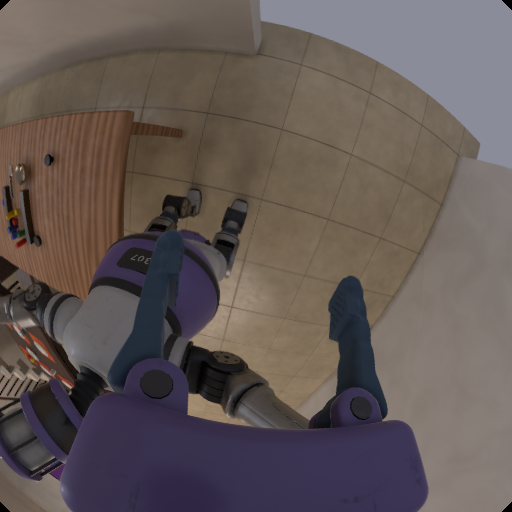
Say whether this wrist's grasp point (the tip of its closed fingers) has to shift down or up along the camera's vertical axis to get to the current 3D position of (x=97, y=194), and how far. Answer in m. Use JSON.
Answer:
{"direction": "up", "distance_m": 0.274}

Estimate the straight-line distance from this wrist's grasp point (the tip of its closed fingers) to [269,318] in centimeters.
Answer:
190.1

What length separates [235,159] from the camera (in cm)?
130.9

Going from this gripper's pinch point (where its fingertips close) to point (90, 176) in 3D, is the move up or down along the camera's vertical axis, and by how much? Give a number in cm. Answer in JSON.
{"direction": "up", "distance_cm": 34.9}

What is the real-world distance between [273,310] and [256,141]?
1.401m

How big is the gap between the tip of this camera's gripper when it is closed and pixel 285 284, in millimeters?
1652

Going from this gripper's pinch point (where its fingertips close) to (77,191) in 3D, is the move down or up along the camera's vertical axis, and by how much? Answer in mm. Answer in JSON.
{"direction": "up", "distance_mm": 304}

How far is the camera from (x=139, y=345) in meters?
0.057

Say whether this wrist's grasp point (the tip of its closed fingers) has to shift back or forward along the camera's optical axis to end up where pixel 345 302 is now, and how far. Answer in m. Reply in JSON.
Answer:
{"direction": "back", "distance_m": 0.025}

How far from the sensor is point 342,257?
1.616 m

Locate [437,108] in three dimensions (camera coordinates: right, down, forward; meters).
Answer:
(1.438, -1.169, 0.960)

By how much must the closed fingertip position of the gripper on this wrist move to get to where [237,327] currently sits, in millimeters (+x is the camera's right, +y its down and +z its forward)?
(-186, 692, 1884)

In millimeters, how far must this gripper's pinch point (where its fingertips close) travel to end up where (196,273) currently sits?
452

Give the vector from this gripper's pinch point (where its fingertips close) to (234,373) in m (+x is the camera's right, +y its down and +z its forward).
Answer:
(-0.045, 0.213, 0.228)

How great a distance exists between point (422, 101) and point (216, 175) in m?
1.705

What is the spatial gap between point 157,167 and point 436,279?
2.336m

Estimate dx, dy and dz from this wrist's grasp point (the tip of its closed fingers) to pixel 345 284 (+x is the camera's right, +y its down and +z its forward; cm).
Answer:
(5.2, 0.8, -1.0)

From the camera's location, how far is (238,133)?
4.022 feet

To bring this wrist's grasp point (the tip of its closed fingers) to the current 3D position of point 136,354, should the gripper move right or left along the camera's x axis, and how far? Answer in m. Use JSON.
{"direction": "left", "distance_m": 0.041}

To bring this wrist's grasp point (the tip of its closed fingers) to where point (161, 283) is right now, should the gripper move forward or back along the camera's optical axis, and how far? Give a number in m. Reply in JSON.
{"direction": "back", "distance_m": 0.049}
